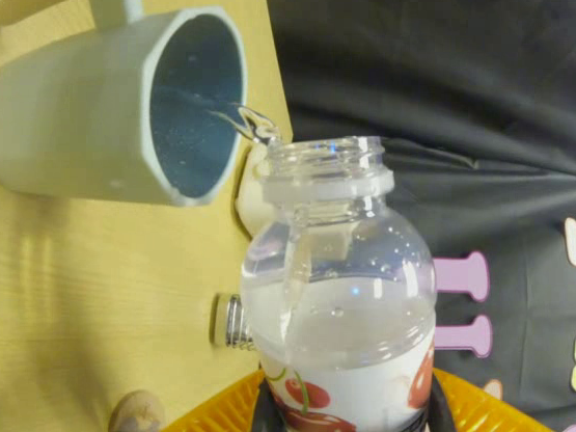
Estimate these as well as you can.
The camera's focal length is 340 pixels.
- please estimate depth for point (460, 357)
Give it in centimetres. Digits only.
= 71.4
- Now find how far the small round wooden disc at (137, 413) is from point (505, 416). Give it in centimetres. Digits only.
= 33.6
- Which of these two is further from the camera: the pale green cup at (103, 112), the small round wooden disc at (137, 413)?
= small round wooden disc
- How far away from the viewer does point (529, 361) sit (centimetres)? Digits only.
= 67.5
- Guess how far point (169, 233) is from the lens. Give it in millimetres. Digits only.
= 388
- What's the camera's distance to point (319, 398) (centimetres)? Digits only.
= 9.1
